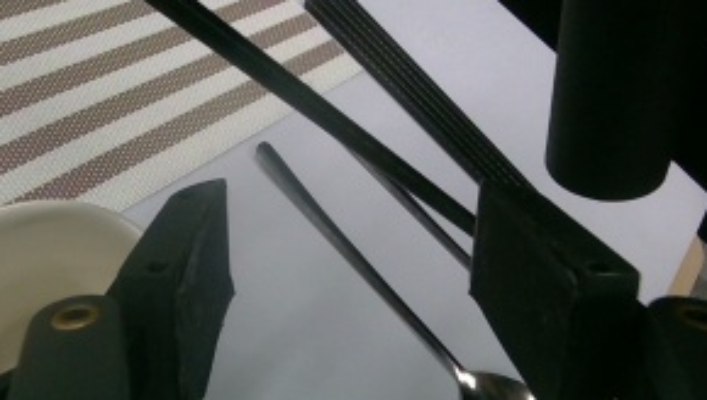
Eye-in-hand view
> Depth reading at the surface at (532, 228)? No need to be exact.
Around 9 centimetres.
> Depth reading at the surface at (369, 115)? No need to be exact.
Around 28 centimetres.
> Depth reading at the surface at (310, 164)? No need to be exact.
Around 25 centimetres.
